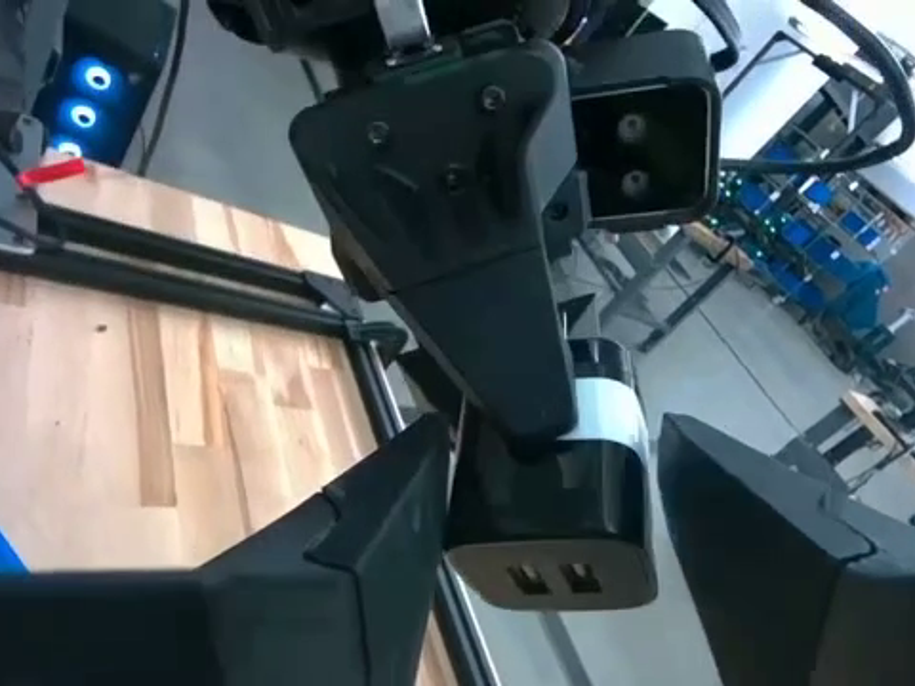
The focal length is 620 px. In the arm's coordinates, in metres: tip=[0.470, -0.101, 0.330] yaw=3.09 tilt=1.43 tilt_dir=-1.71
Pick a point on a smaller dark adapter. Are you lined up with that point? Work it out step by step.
Smaller dark adapter: at (546, 542)
Spot straight below the gripper: (568, 443)
Error right in the image ~ -0.003 m
Error up in the image ~ -0.020 m
Image right, in the arm's axes = (cos(yaw), sin(yaw)) = (cos(3.09), sin(3.09)) = (-0.999, 0.052)
Image up, in the arm's axes = (-sin(yaw), cos(yaw)) = (-0.052, -0.999)
Move = error right * image right + error up * image up = -0.003 * (-0.999, 0.052) + (-0.020) * (-0.052, -0.999) = (0.004, 0.020) m
Goal = tip + move = (0.470, -0.101) + (0.004, 0.020) = (0.474, -0.081) m
Distance to move = sqrt(0.004**2 + 0.020**2) = 0.02040 m
Lined up (within 0.02 m)? 0.02040 >= 0.02, so no
